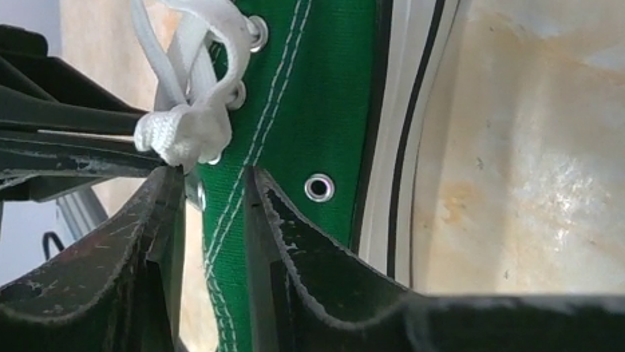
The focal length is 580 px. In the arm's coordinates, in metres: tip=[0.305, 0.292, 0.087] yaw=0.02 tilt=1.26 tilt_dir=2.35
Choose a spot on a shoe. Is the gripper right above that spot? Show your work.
Shoe: pixel (295, 70)
Where the gripper would land: (324, 164)
Error right in the picture ≈ 0.003 m
Error up in the picture ≈ 0.027 m
Picture right, in the arm's axes = (cos(yaw), sin(yaw)) = (cos(0.02), sin(0.02)) = (1.000, 0.020)
Picture up, in the arm's axes = (-sin(yaw), cos(yaw)) = (-0.020, 1.000)
Move = error right × picture right + error up × picture up = 0.003 × (1.000, 0.020) + 0.027 × (-0.020, 1.000) = (0.002, 0.027) m
Goal = tip + move = (0.305, 0.292) + (0.002, 0.027) = (0.307, 0.319) m
Distance to move = √(0.002² + 0.027²) = 0.027 m
Lined up (within 0.02 m)? 0.027 ≥ 0.02, so no
